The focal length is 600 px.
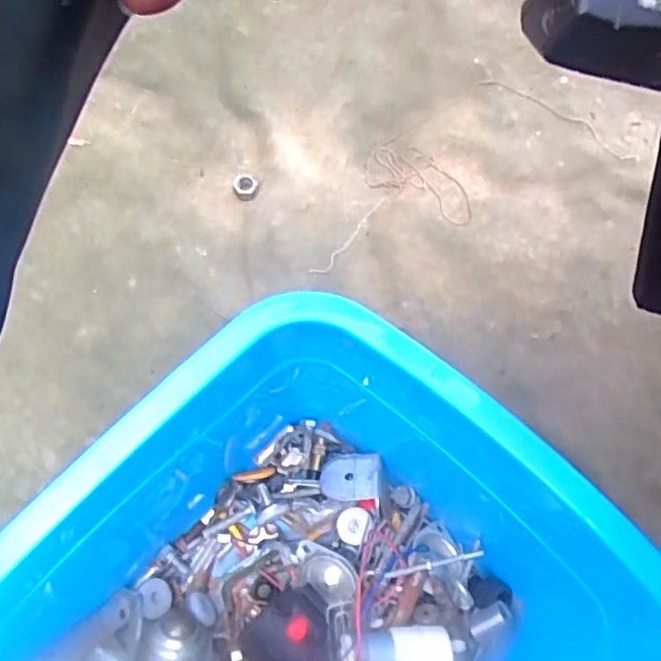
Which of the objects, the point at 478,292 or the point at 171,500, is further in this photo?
the point at 478,292

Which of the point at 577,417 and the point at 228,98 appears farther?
the point at 228,98

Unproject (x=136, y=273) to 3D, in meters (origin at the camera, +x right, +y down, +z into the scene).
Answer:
(-0.171, -0.050, 0.529)

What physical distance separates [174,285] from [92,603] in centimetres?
25.7

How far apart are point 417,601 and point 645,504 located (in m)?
0.208

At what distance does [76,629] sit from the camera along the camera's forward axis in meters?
0.406

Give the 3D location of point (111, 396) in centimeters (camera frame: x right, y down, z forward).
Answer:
(-18.1, 5.4, 49.9)

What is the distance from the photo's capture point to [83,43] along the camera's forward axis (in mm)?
212

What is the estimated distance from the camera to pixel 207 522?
45.7 centimetres

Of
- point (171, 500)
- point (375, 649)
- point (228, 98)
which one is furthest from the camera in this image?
point (228, 98)

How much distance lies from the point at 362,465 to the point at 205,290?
0.210 meters

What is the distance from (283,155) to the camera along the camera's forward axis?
0.564 m

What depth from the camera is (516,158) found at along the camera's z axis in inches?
22.84

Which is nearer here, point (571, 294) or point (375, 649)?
point (375, 649)

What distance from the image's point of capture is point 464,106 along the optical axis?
23.49 inches

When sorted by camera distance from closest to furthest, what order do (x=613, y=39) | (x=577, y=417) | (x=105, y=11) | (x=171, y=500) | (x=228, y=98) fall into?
1. (x=613, y=39)
2. (x=105, y=11)
3. (x=171, y=500)
4. (x=577, y=417)
5. (x=228, y=98)

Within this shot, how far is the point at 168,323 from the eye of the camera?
51.6 cm

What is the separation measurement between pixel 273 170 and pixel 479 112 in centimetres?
21.4

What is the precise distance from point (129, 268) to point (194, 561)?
0.252m

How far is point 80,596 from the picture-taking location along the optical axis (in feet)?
1.385

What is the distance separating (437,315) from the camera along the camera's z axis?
534 millimetres

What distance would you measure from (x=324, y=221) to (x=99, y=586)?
345 millimetres

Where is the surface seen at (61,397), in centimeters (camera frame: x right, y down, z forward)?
(-22.2, 5.6, 49.7)
